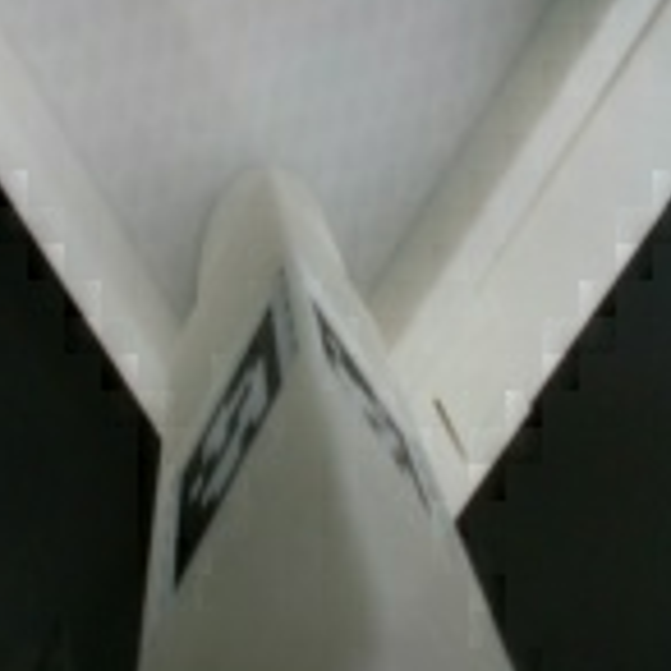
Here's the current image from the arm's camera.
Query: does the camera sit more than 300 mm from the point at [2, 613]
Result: No.
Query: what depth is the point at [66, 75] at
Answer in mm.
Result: Around 160 mm.
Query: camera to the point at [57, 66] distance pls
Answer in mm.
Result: Around 159 mm.
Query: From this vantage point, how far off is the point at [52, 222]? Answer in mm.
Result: Around 140 mm.
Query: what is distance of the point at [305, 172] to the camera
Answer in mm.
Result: Around 172 mm.
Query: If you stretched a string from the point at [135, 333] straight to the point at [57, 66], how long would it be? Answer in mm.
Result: Around 42 mm.
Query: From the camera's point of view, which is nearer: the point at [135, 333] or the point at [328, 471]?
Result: The point at [328, 471].
